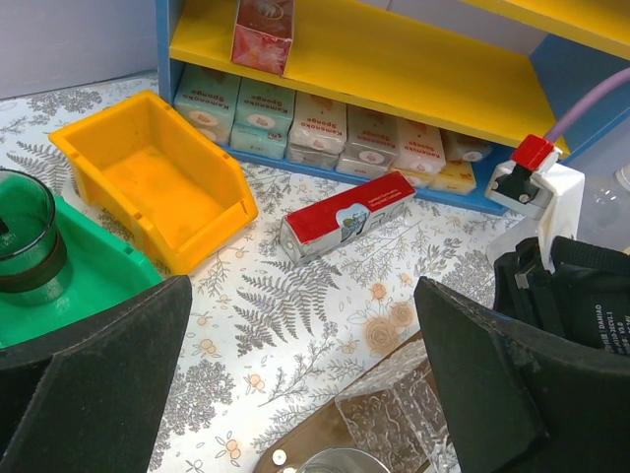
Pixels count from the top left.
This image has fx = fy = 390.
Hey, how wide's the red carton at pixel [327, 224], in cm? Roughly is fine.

Best guess: 5 centimeters.

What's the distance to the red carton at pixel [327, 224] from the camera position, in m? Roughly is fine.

Roughly 0.44 meters from the viewpoint.

